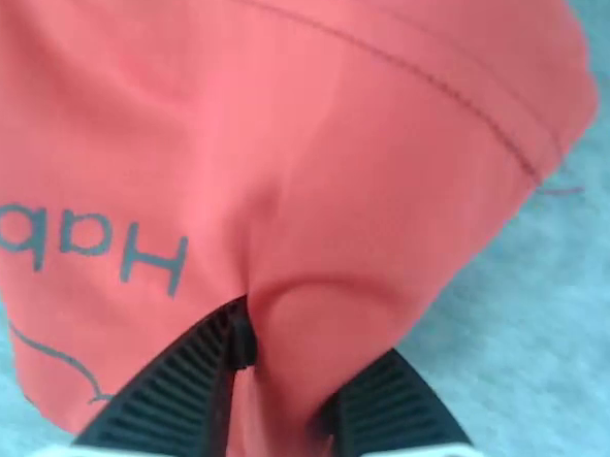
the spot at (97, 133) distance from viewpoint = 13.8 centimetres.
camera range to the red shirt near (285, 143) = 13.0 centimetres.
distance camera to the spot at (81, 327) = 15.8 centimetres.
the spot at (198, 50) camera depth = 12.9 centimetres.
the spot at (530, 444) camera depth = 18.4 centimetres.
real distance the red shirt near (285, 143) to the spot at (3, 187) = 8.5 centimetres.
